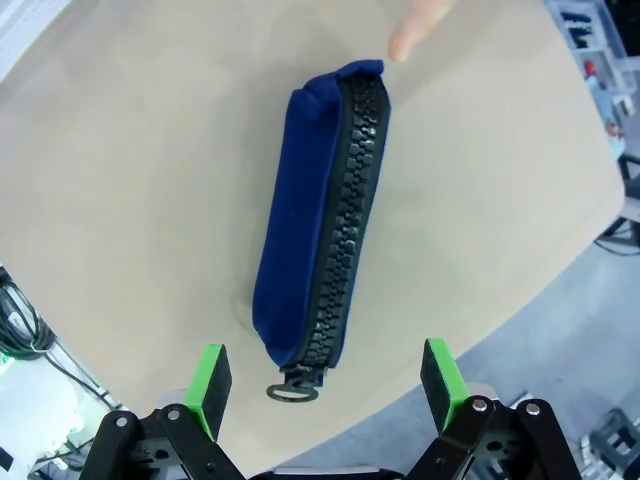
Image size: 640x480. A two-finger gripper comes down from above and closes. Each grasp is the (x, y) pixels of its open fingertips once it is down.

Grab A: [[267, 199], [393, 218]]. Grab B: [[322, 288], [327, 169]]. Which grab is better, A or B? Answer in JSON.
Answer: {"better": "A", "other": "too_narrow"}

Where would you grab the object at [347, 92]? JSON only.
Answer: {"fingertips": [[262, 226], [383, 235]]}

